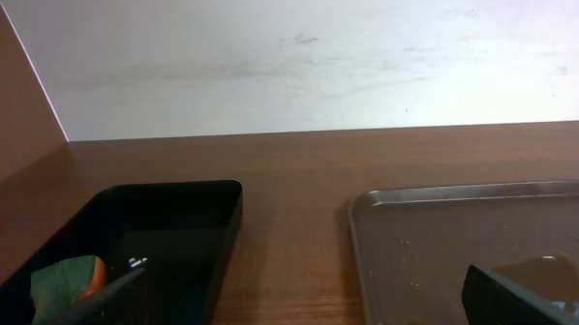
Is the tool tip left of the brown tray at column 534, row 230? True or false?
true
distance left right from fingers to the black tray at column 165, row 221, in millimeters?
About 186 millimeters left, I think.
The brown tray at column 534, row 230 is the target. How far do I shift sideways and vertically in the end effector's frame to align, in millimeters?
You'd move 252 millimeters right and 140 millimeters down.
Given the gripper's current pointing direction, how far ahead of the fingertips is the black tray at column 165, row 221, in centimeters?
Something like 26.1 centimeters.
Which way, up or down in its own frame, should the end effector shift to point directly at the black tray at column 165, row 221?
Go down.
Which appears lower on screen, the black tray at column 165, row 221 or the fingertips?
In the camera image, the fingertips appear lower than the black tray at column 165, row 221.
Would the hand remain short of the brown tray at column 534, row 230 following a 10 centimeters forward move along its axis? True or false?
true
